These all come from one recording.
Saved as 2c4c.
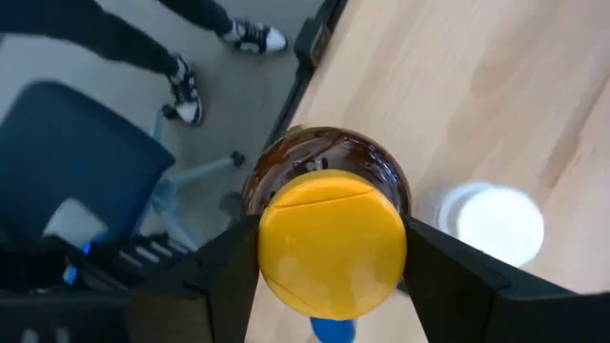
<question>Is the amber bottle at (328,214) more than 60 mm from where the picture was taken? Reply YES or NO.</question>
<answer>YES.</answer>
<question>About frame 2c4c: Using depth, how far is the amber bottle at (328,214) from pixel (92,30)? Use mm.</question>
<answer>909</answer>
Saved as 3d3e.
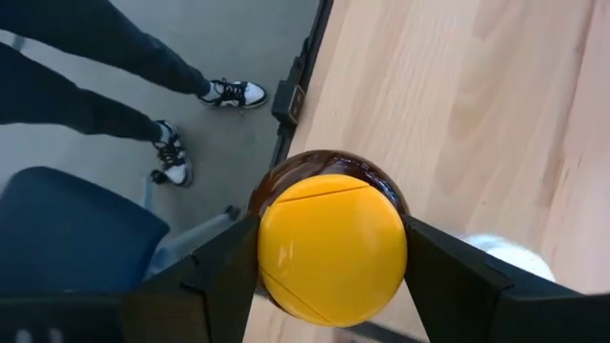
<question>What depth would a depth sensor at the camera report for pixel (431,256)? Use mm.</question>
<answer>82</answer>
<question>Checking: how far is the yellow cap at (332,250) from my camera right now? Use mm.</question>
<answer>89</answer>
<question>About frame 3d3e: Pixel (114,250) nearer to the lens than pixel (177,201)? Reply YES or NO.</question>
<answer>YES.</answer>
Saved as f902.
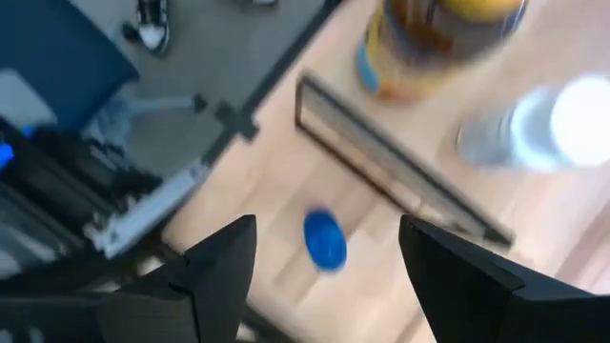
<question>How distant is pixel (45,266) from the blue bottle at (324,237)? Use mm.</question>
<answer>229</answer>
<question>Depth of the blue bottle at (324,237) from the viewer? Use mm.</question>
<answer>309</answer>
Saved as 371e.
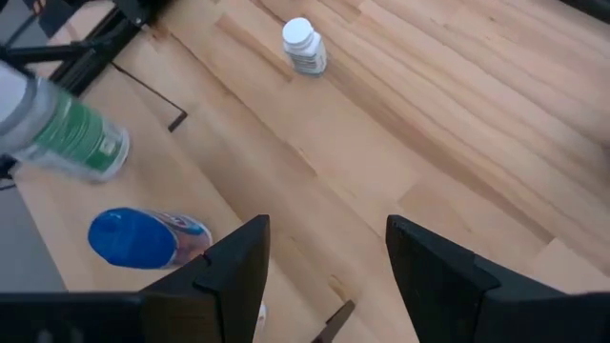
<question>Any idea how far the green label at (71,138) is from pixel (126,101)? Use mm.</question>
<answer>136</answer>
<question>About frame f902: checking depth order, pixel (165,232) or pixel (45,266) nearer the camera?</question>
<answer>pixel (45,266)</answer>
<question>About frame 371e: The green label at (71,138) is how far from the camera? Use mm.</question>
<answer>252</answer>
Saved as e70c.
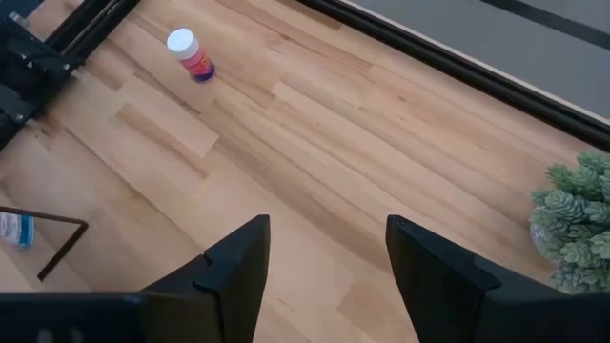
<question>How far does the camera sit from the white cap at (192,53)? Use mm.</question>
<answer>427</answer>
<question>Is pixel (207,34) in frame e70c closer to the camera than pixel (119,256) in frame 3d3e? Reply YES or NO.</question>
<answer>YES.</answer>
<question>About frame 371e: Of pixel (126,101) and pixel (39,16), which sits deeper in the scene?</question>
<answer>pixel (39,16)</answer>
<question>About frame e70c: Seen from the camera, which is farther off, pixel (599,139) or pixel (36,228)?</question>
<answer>pixel (36,228)</answer>
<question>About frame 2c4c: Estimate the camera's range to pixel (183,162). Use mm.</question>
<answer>1310</answer>
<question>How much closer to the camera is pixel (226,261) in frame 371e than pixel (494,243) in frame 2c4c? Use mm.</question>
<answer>91</answer>
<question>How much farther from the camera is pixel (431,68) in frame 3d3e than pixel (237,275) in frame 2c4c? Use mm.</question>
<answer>196</answer>
